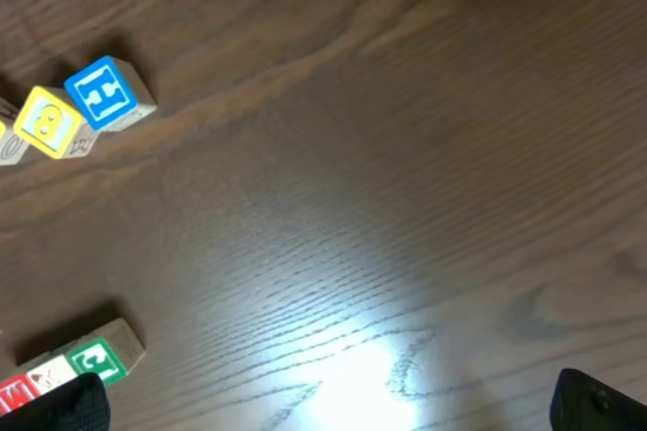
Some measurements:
To bring the red block at (15,391) within the gripper's grasp, should the gripper travel toward the camera image's left side?

yes

Sorting detections by x ascending, would the red block at (15,391) come before or after an object sitting exactly at the image centre?

before

Seen from the wrist camera, should the robot steer its gripper right or left to retreat from the green block at (93,358)?

right

